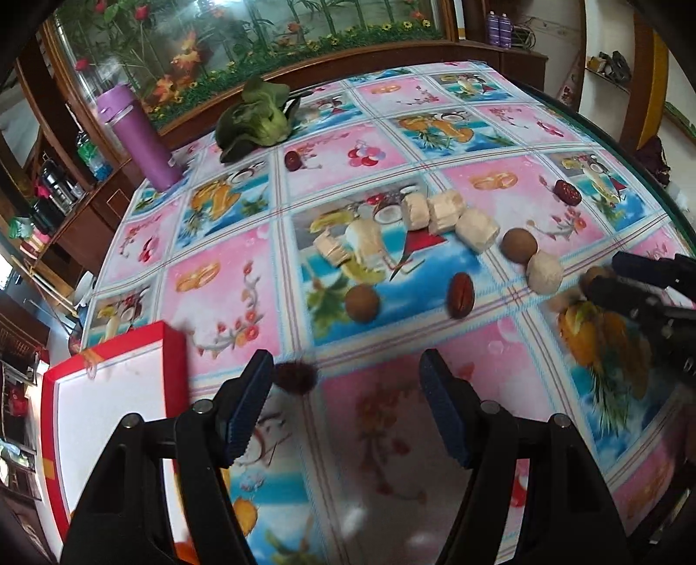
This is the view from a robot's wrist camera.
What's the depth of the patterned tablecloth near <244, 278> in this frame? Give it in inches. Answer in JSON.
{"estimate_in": 8.1}

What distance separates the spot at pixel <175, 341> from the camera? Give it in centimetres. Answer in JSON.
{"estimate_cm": 16.8}

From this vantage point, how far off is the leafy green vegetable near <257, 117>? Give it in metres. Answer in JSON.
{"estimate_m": 0.280}

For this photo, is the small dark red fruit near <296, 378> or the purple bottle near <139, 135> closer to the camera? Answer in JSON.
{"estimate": "small dark red fruit"}

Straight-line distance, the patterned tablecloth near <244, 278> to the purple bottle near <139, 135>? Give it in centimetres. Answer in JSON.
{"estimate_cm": 34.0}

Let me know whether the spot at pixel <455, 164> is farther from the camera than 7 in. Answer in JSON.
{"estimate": true}

